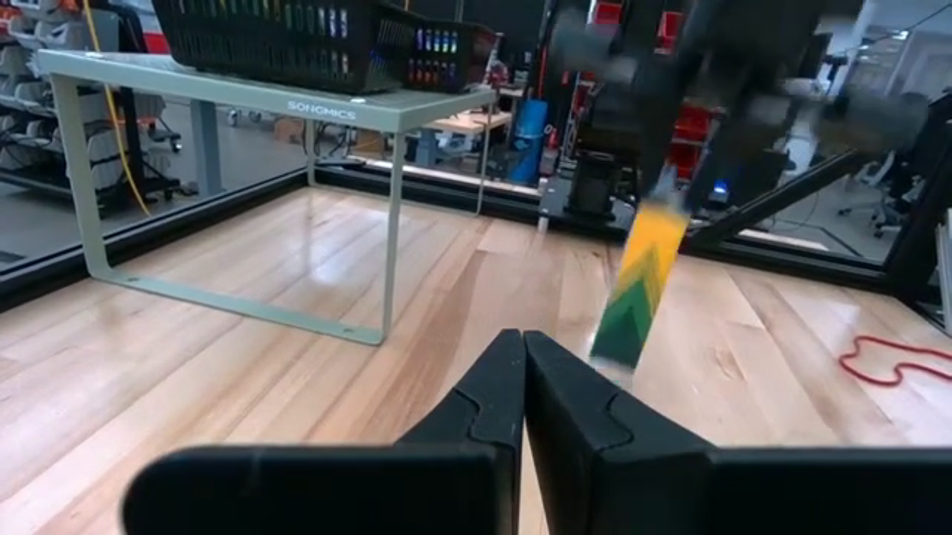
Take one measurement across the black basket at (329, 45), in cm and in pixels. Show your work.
Real span ≈ 15.5 cm
Edge pixels: (170, 46), (411, 46)
Apparent span = 411 - 170 = 241 px
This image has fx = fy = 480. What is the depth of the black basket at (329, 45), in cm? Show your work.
Distance = focal length × real span / apparent span = 480 × 15.5 / 241 = 30.9 cm
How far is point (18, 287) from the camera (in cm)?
30.7
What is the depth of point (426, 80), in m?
0.401
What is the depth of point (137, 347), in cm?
28.6
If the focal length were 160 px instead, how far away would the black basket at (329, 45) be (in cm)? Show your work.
Distance = focal length × real span / apparent span = 160 × 15.5 / 241 = 10.3 cm
